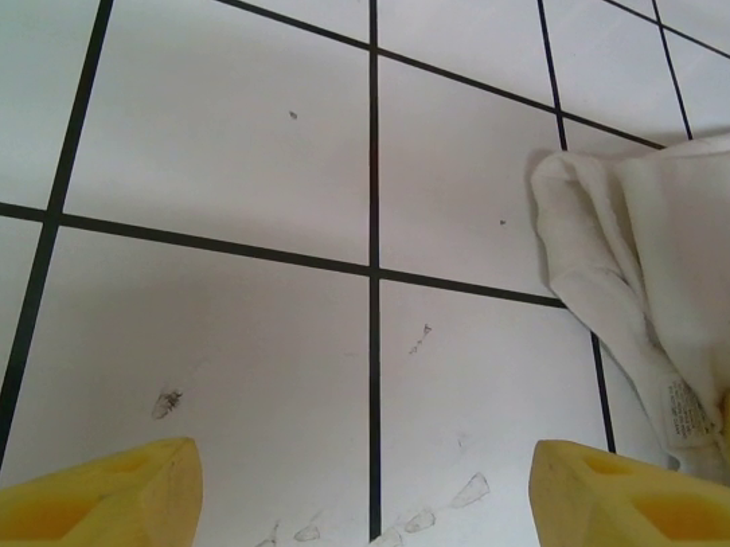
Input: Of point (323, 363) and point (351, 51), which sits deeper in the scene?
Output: point (351, 51)
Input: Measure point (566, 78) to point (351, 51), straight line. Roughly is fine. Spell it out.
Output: twelve centimetres
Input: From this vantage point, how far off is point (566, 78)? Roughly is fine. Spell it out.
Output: twenty-seven centimetres
